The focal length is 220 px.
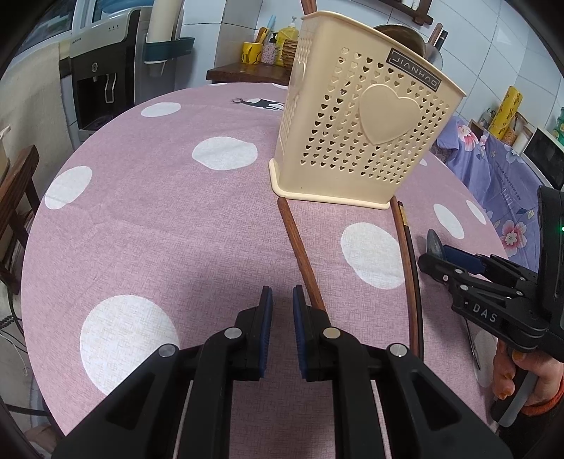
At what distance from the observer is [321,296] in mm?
139

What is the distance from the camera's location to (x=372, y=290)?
151mm

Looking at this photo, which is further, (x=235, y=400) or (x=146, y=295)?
(x=146, y=295)

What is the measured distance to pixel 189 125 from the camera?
24.4 centimetres

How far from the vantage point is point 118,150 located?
7.36 inches

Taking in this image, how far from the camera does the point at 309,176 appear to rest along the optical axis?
0.177 meters

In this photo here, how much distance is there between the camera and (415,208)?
24.1cm

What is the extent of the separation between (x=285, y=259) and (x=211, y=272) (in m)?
0.051

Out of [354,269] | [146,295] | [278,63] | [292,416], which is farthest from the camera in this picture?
[278,63]

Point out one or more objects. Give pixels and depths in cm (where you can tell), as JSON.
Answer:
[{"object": "cream plastic utensil holder", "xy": [353, 141], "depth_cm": 15.0}, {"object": "water dispenser", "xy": [102, 74]}, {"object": "wooden chair", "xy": [18, 198]}]

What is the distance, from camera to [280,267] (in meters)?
0.146

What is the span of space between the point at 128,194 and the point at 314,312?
17.8 cm

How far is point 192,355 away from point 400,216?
22.7 centimetres

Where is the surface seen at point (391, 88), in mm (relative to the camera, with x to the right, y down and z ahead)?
(75, -103, 109)

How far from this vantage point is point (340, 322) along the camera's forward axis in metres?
0.130

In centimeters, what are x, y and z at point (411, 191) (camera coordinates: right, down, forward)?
(18.7, -6.6, 26.8)

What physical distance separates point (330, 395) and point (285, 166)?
167 mm

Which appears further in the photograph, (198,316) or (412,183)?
(412,183)
